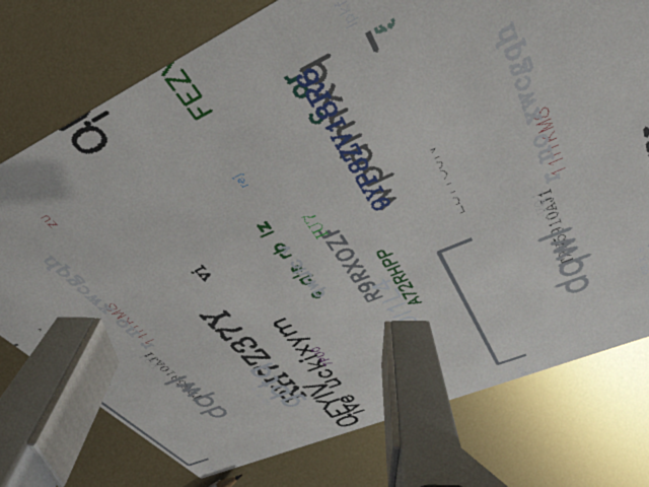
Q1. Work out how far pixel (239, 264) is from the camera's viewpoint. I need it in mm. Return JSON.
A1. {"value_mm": 214}

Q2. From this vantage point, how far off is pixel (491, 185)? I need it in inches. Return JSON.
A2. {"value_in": 7.4}

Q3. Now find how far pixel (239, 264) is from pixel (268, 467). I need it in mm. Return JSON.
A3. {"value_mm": 161}

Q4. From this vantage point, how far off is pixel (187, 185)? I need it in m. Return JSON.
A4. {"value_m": 0.191}

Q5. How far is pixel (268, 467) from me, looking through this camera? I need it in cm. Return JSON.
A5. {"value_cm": 31.3}

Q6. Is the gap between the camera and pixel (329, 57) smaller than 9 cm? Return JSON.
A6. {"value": false}

